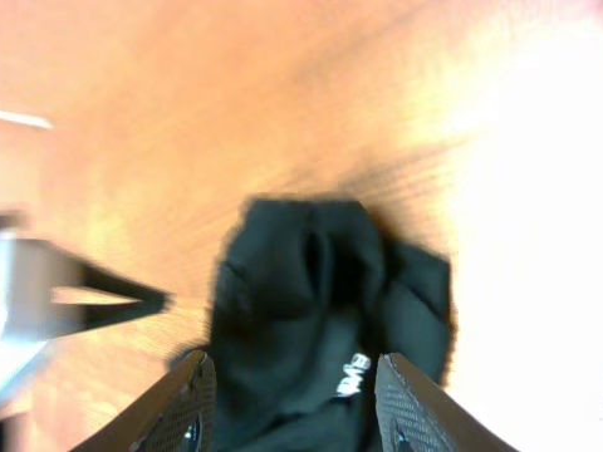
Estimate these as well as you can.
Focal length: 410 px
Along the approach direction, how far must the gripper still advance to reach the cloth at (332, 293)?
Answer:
For the fingertips to be even with the cloth at (332, 293), the arm must advance 137 mm.
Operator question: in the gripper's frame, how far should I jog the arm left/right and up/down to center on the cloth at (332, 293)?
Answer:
The sideways and vertical offset from the gripper's axis to the cloth at (332, 293) is 22 mm to the right and 70 mm down.
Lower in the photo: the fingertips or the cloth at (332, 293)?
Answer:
In the photo, the fingertips appear lower than the cloth at (332, 293).
